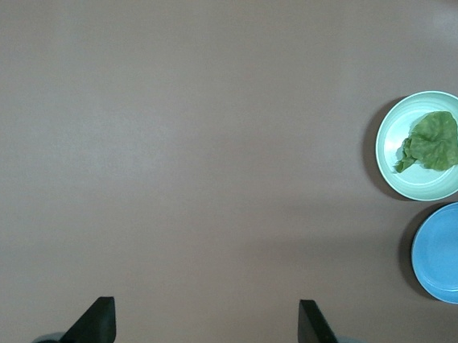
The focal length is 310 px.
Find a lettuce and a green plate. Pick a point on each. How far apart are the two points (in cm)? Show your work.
Lettuce: at (431, 144), depth ≈ 56.8 cm
Green plate: at (422, 184), depth ≈ 58.4 cm
Difference in the image plane ≈ 7.4 cm
Depth difference = 58.4 - 56.8 = 1.6 cm
Distance = sqrt(difference in the image plane^2 + depth difference^2) = sqrt(7.4^2 + 1.6^2) = 7.6 cm
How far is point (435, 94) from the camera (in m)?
0.558
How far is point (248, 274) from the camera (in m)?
0.598
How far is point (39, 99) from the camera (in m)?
0.562
